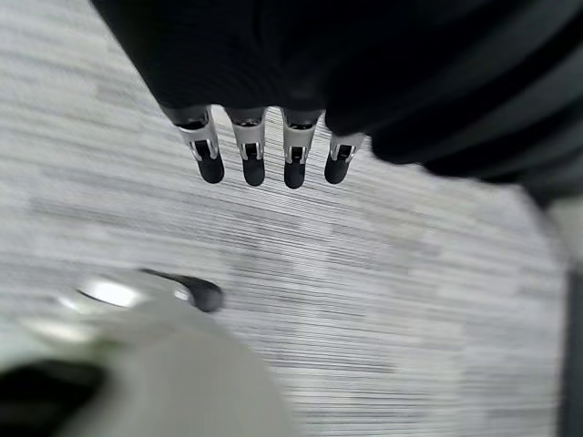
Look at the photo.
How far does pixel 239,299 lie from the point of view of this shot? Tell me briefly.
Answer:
The depth is 64.7 cm.
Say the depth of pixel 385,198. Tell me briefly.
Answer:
Depth: 79.4 cm.
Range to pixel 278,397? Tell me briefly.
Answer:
Maybe 16.2 cm.
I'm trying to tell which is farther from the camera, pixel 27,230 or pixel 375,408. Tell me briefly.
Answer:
Probably pixel 375,408.
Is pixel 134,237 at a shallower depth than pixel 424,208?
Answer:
Yes.
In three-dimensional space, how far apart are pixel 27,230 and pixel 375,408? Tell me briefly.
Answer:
About 87.9 cm apart.
